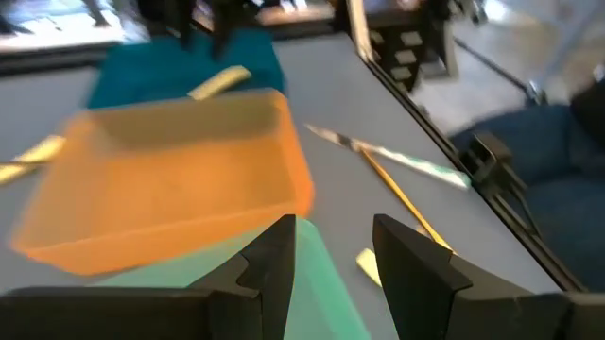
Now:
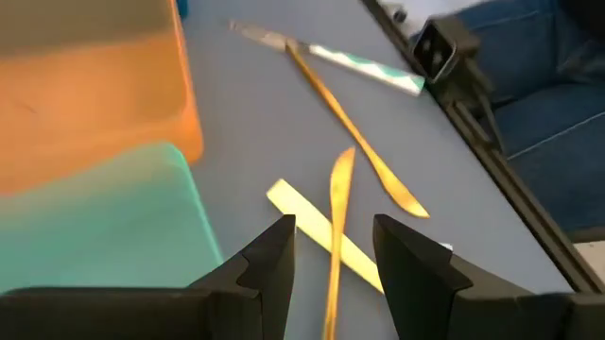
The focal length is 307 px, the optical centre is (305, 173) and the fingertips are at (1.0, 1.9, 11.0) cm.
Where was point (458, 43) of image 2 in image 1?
[493, 152]
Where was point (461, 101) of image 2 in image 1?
[501, 195]
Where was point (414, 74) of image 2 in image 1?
[459, 171]
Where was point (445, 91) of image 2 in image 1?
[487, 187]
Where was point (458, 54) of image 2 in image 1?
[495, 160]
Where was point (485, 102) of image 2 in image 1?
[521, 197]
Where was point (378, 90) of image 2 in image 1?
[434, 185]
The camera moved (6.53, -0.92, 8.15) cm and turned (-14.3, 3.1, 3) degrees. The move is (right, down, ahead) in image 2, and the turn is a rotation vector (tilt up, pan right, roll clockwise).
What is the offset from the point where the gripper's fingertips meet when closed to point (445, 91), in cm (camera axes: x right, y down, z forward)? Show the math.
Same point in image 1: (487, 187)
Lens distortion: small
Without the rotation = (487, 187) rotated by (14.3, -3.1, -3) degrees = (468, 101)
Parallax in x = 468 - 445 = 23 px
Pixels from centre = 468 - 305 = 163 px
Depth = (focal length × move right - pixels from centre × move ahead) / parallax = (307 × 6.53 - 163 × 8.15) / 23 = (2004.71 - 1328.45) / 23 = 676.26 / 23 = 29.4 cm
Right of the camera ≈ 13.5 cm
Down from the camera ≈ -8.0 cm
From the fingertips = (right, down, depth) - fingertips = (13.5, -8.0, 29.4) - (1.0, 1.9, 11.0) = (12.5, -9.9, 18.4) cm
Would the fingertips close on that exact spot? no
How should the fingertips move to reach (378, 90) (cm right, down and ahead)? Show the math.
Same point in image 1: (434, 185)
Lens distortion: small
Without the rotation = (434, 185) rotated by (14.3, -3.1, -3) degrees = (416, 102)
Parallax in x = 416 - 378 = 38 px
Pixels from centre = 416 - 305 = 111 px
Depth = (focal length × move right - pixels from centre × move ahead) / parallax = (307 × 6.53 - 111 × 8.15) / 38 = (2004.71 - 904.65) / 38 = 1100.06 / 38 = 28.9 cm
Right of the camera = (x - centre x) × depth / focal length = (378 - 305) × 28.9 / 307 = 6.9 cm
Down from the camera = (y - centre y) × depth / focal length = (90 - 173) × 28.9 / 307 = -7.8 cm
From the fingertips = (right, down, depth) - fingertips = (6.9, -7.8, 28.9) - (1.0, 1.9, 11.0) = (5.9, -9.7, 17.9) cm
Would the fingertips close on that exact spot? no
